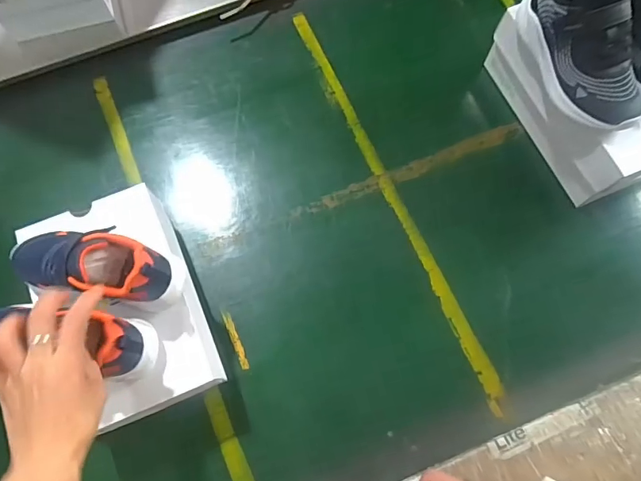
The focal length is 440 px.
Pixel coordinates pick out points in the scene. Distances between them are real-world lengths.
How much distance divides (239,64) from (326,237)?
335mm

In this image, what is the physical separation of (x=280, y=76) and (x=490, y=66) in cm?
35.2

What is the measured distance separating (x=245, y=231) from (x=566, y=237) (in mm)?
519

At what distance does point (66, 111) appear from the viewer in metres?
0.728

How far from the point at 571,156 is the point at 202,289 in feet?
1.875

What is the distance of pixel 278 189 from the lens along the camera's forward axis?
69.2 cm

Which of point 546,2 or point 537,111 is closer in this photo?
point 546,2

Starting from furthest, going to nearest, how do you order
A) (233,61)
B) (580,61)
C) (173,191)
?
(233,61) > (173,191) > (580,61)

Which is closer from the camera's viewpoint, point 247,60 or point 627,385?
point 627,385

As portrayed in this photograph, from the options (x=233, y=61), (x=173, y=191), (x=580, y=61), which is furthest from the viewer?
(x=233, y=61)

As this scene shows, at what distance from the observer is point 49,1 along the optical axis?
696 millimetres

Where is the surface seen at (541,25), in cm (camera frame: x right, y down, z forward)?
(29.0, -28.1, 60.8)

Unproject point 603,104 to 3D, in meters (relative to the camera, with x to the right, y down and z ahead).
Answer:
(0.357, -0.170, 0.579)

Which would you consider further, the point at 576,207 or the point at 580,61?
the point at 576,207

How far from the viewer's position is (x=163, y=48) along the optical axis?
2.512ft

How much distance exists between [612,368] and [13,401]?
0.814 m

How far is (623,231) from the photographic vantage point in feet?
2.224

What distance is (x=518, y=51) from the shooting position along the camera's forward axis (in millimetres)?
681

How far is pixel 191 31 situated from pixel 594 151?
65.1 cm

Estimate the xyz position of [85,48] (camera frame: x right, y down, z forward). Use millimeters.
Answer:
(-396, -319, 757)

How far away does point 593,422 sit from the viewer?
22.15 inches

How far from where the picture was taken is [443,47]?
821 mm

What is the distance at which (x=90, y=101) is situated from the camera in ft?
2.417
